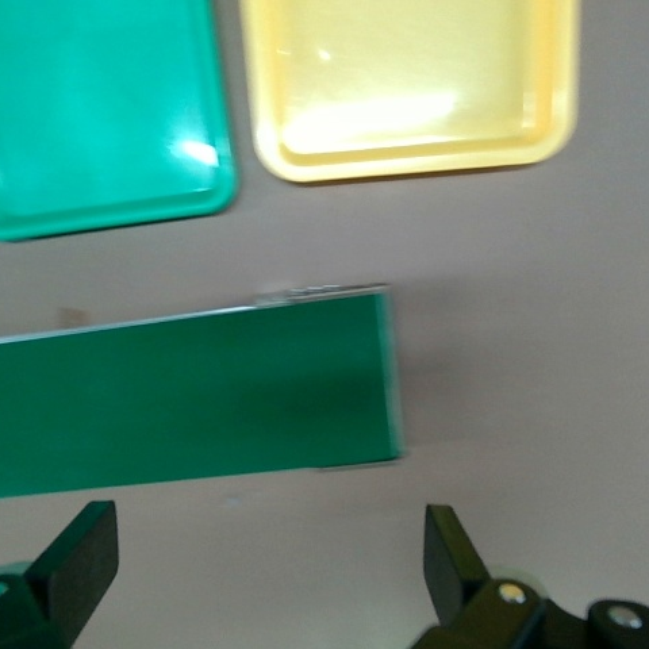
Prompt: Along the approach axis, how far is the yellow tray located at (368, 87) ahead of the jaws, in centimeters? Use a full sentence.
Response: In the pointing direction, the distance still to close between the jaws and the yellow tray located at (368, 87) is 32.4 centimeters.

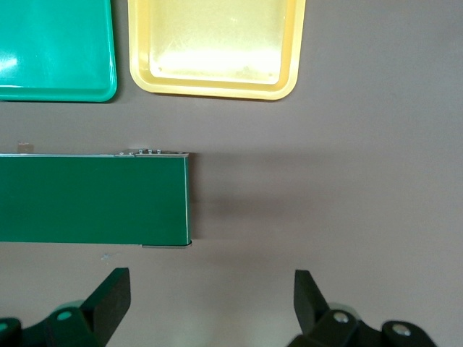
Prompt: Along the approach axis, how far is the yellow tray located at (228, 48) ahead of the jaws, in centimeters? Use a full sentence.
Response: In the pointing direction, the distance still to close between the jaws and the yellow tray located at (228, 48) is 32.1 centimeters.

